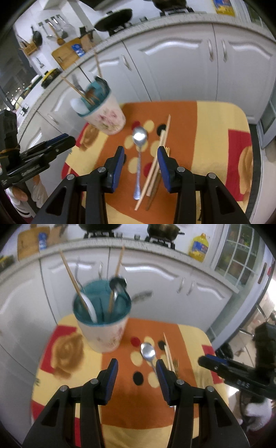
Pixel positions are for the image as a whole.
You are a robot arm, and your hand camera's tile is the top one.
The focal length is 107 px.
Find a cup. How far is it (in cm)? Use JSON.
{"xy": [103, 117], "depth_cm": 26.3}
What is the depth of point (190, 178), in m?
0.064
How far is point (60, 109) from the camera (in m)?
0.583
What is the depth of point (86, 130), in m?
0.409
